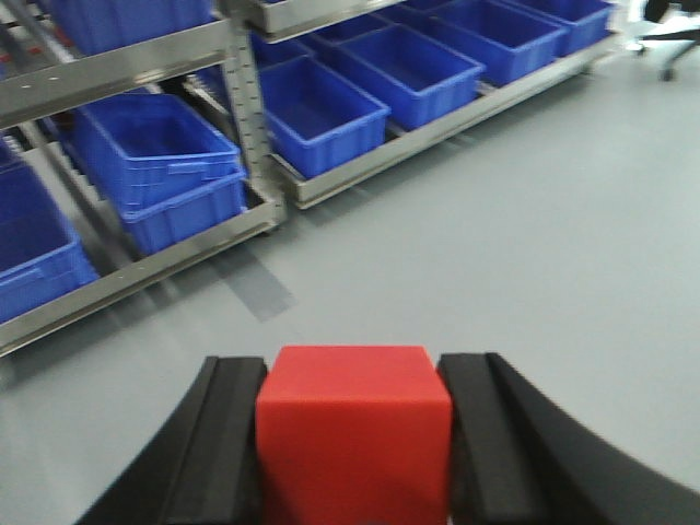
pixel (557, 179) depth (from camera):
6.5 ft.
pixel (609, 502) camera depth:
0.2 ft.
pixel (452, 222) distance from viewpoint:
5.9 ft.
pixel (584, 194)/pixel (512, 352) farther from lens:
Pixel (584, 194).
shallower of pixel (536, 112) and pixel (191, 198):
Pixel (191, 198).
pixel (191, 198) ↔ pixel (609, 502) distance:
4.2 ft.
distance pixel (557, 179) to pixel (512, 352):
2.5 ft.
